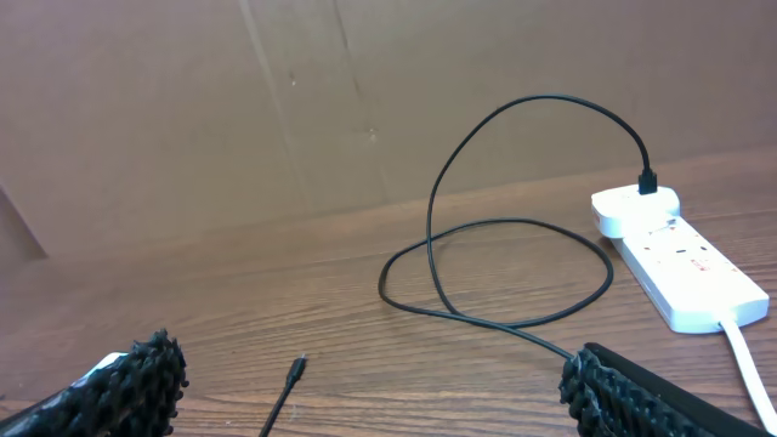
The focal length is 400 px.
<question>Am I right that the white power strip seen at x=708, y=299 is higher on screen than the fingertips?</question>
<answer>yes</answer>
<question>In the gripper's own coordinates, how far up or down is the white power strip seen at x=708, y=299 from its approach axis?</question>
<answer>down by 10.1 cm</answer>
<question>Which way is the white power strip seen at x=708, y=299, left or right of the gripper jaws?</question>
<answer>right</answer>
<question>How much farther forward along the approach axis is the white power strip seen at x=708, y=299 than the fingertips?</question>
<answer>16.3 cm</answer>
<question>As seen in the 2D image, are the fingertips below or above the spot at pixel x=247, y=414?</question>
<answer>above</answer>
